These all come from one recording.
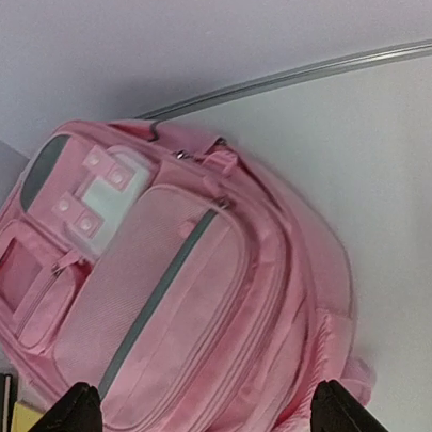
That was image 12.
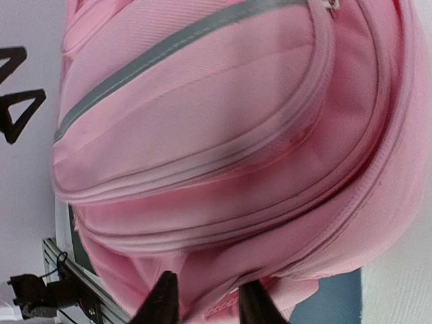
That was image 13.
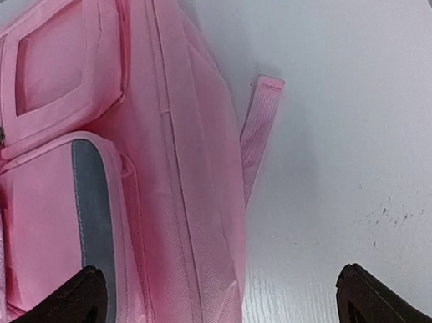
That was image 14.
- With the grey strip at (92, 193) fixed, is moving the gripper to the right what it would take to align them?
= No
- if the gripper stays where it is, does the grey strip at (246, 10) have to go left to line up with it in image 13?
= Yes
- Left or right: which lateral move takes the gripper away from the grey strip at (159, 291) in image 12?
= right
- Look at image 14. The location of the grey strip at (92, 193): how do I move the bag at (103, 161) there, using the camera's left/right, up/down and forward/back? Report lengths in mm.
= 5 to the left, then 16 down, then 4 back
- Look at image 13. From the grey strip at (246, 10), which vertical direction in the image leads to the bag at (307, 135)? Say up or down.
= down
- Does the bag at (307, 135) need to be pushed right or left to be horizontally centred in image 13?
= left
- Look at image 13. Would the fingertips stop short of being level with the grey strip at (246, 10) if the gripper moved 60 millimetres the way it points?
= Yes
